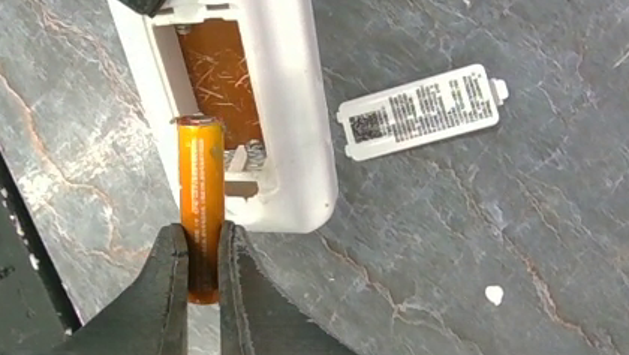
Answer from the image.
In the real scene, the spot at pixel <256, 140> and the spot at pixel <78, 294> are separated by 5.2 inches, point to point.
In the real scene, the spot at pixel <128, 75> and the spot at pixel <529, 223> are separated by 6.6 inches, point to point.
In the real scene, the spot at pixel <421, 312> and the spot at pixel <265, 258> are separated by 2.5 inches, point to point.
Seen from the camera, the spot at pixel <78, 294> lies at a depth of 10.2 inches.
